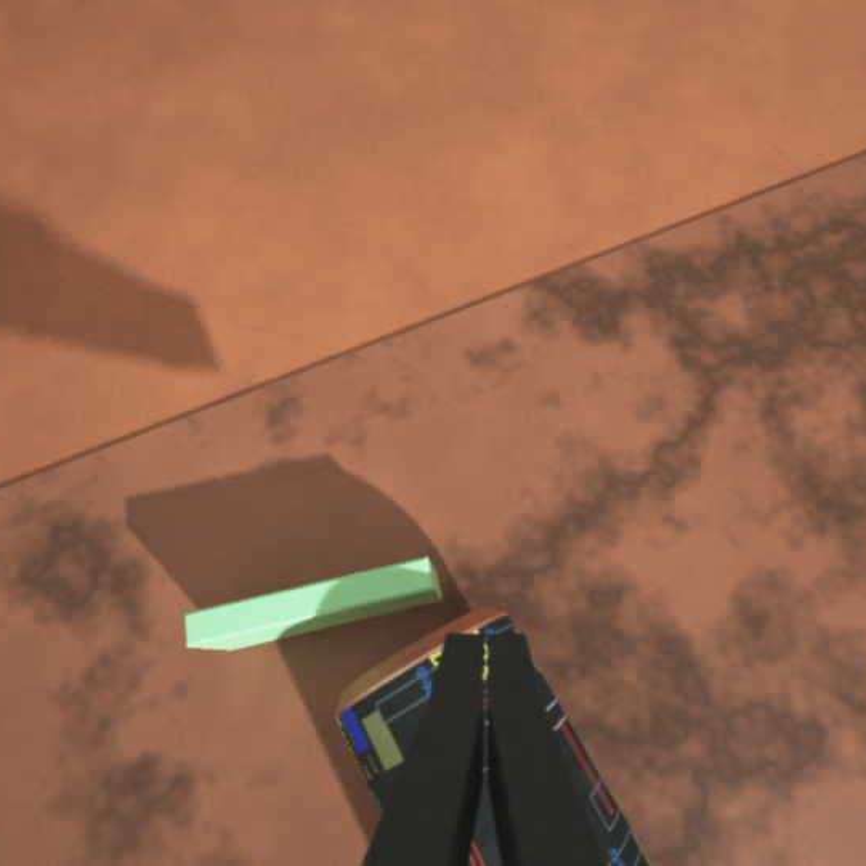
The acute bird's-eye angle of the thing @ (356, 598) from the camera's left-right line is 12°.
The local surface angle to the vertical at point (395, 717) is 69°.
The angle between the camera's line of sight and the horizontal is 70°.
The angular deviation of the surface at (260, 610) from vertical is 90°.
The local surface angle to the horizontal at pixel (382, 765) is 43°.
